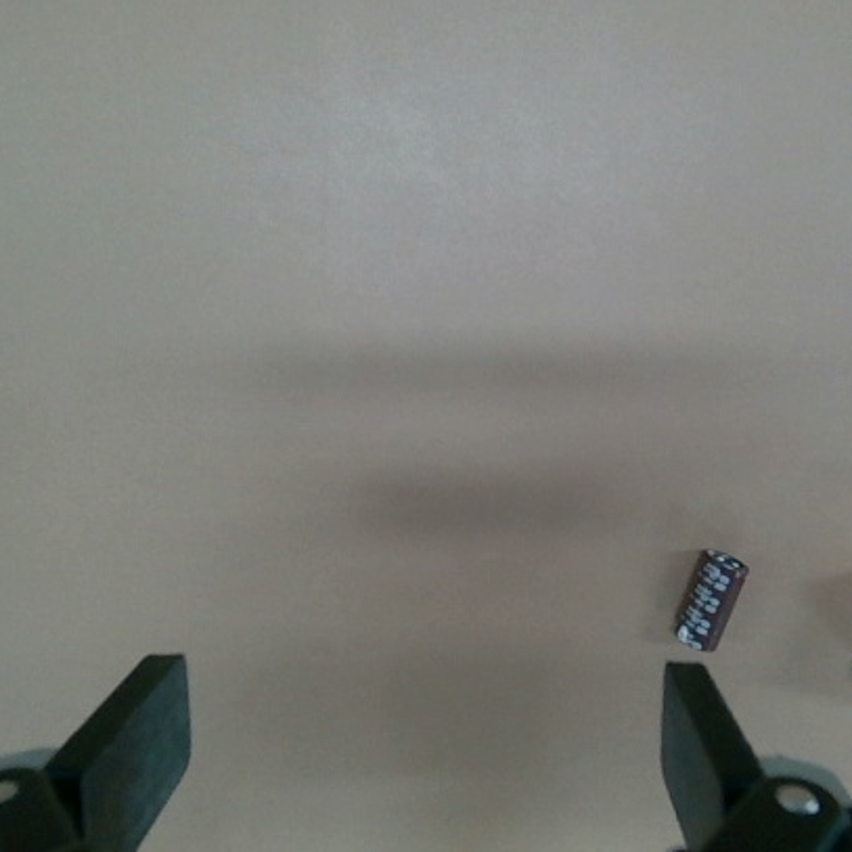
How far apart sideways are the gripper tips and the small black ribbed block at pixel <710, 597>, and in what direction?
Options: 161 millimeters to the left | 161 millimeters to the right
161 millimeters to the right
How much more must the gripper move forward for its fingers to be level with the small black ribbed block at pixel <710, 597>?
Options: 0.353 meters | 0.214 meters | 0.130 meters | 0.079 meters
0.353 meters
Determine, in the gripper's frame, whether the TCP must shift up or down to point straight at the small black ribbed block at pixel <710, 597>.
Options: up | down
down
